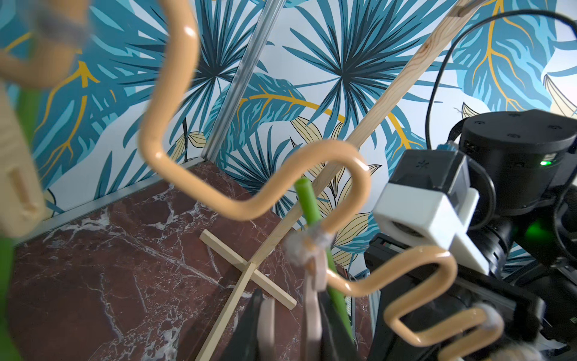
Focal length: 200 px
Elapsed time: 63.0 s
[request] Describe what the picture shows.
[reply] A wavy tan tube crosses the view in front of a dark red marbled surface, with a wooden stand, black and white equipment on the right and leafy wallpaper behind.
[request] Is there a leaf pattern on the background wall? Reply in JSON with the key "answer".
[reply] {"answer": "yes"}
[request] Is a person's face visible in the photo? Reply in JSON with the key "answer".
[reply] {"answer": "no"}
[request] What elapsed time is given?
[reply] 63.0 seconds
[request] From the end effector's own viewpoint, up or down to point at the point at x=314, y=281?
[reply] It has to go up to point at the point at x=314, y=281.
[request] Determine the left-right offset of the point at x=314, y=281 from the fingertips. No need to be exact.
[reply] It comes to 1 centimetre to the right.
